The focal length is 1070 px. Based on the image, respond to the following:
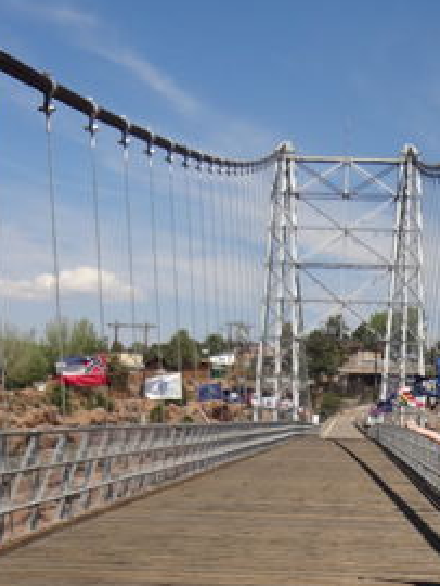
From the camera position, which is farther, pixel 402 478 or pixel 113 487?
pixel 402 478

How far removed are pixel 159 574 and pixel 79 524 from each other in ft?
11.5

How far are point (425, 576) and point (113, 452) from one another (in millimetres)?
6414

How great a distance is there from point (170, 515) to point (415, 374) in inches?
1927

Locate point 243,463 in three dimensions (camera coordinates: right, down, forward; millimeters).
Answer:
(544, 3995, 24976)

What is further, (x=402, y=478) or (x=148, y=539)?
(x=402, y=478)

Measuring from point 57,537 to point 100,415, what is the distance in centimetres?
4869

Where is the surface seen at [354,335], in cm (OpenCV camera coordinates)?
(736, 231, 5859)

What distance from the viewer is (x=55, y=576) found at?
7.86 m

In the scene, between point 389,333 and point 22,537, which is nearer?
point 22,537

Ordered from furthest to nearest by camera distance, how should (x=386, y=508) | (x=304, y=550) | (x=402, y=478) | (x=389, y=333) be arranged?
(x=389, y=333) > (x=402, y=478) > (x=386, y=508) > (x=304, y=550)

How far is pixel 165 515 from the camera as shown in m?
12.4

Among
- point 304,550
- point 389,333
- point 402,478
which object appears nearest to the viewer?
point 304,550

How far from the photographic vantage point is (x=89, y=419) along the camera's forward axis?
57.0 metres

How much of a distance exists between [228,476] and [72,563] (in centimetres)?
1141

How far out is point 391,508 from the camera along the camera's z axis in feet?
44.2

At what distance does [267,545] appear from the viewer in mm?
9673

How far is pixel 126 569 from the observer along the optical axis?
323 inches

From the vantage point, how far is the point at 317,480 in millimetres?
18756

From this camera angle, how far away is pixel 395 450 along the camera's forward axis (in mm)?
27863

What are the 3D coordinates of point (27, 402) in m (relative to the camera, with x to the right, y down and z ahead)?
(-14.07, 8.10, 79.63)

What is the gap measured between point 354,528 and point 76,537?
2993 mm

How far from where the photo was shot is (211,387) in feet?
250
